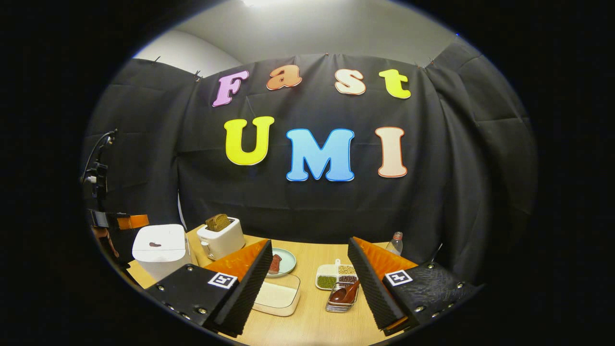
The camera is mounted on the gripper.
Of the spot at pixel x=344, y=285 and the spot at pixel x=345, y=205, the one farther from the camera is the spot at pixel x=345, y=205.
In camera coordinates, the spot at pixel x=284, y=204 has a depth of 82.4 cm.
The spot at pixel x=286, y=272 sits 47.0 cm from the camera.
